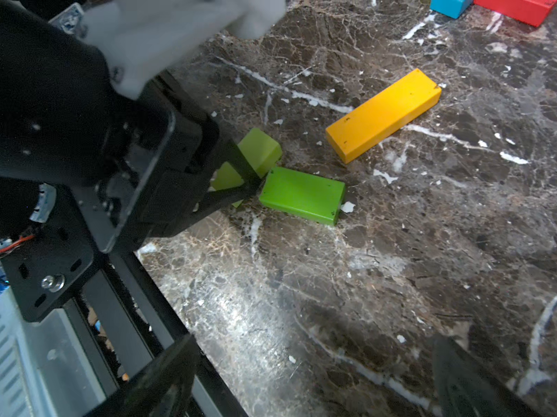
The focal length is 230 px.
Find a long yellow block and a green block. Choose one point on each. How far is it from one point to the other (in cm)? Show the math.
Long yellow block: at (409, 97), depth ≈ 18.4 cm
Green block: at (302, 194), depth ≈ 17.4 cm
Gap across the image ≈ 11.0 cm
Depth gap = 18.4 − 17.4 = 1.0 cm
Distance = √(gap across the image² + depth gap²) = √(11.0² + 1.0²) = 11.0 cm
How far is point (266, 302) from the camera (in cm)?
16.9
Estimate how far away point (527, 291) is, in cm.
14.6
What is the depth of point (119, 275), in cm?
19.8
